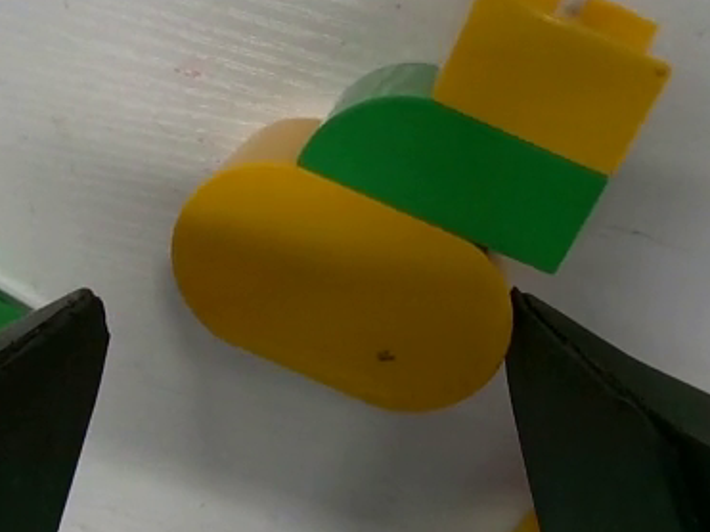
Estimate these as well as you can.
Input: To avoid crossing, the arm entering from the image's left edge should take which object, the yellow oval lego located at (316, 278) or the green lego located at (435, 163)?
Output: the yellow oval lego
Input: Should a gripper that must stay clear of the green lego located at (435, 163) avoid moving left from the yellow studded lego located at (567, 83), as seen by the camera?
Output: yes
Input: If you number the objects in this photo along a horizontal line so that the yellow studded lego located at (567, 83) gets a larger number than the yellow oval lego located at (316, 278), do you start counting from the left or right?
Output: left
